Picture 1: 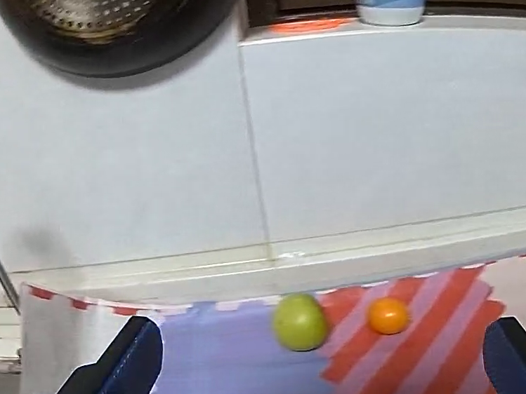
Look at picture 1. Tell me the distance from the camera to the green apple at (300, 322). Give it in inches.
13.1 inches
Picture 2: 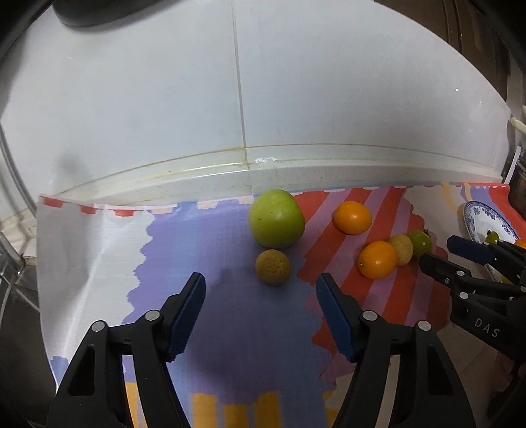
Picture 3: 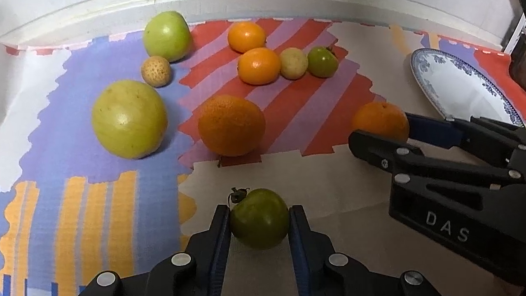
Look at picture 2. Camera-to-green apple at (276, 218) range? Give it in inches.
6.0 inches
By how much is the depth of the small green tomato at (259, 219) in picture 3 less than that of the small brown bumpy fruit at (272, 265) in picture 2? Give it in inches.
1.5 inches
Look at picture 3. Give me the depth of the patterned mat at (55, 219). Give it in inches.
4.7 inches
